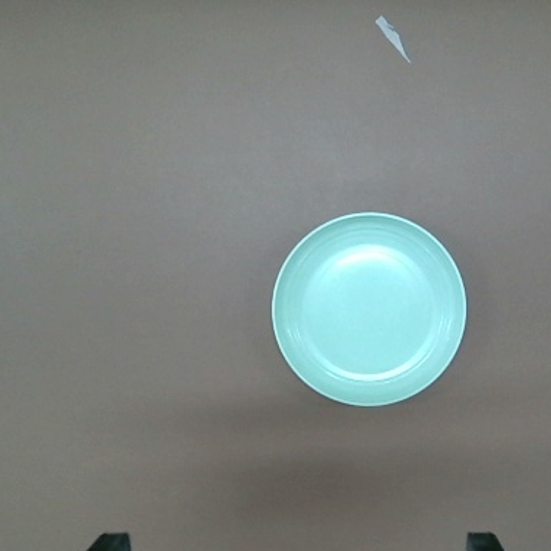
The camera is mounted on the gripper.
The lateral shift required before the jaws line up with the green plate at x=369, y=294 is 44 mm to the right.
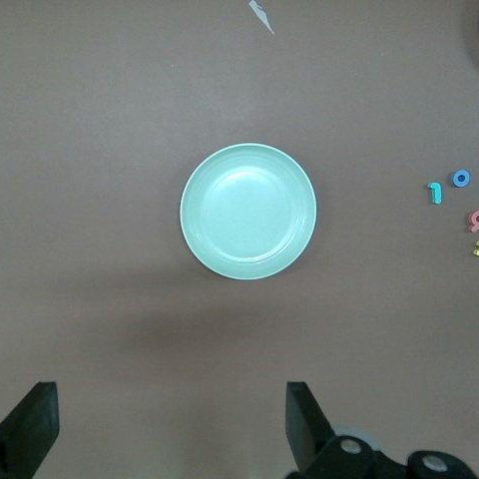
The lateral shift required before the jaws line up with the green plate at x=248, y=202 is 86 mm to the right.
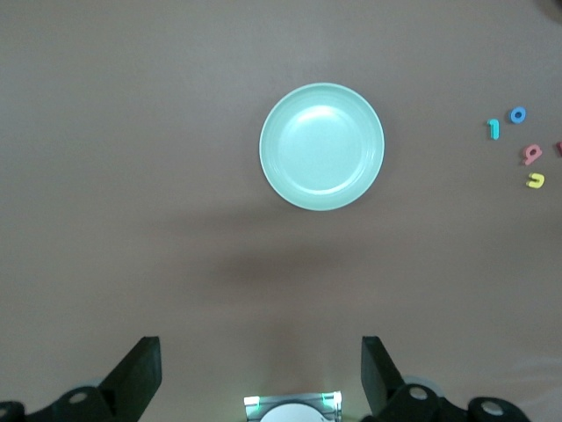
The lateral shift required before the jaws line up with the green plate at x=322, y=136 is 72 mm to the right.
